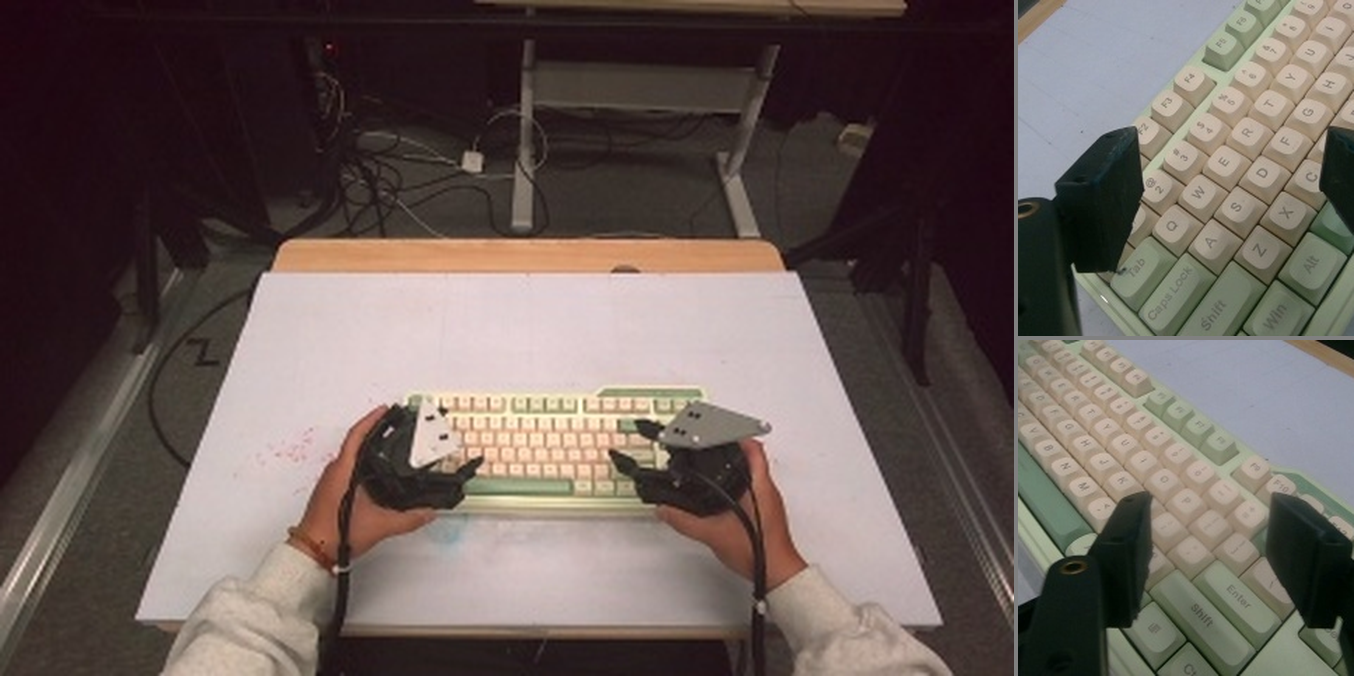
How much is the distance from the surface at <1119, 55> to the keyboard at pixel <1284, 91>?
Answer:
about 6.6 inches
Which has the larger depth value, the keyboard at pixel <1284, 91> or the surface at <1119, 55>?
Answer:
the surface at <1119, 55>
Give an estimate of the distance between the surface at <1154, 255> and the surface at <1305, 168>.
Answer:
about 3.0 inches
Q: distance between the surface at <1252, 73> and the surface at <1133, 254>?
Answer:
about 4.2 inches
Which one is more in the foreground, the surface at <1252, 73> or the surface at <1305, 168>?
Answer:
the surface at <1305, 168>
distance camera the surface at <1024, 149>
Answer:
about 9.9 inches
Find the real distance, not the image one, between the surface at <1025, 46> and the surface at <1024, 149>.
Answer:
about 5.6 inches
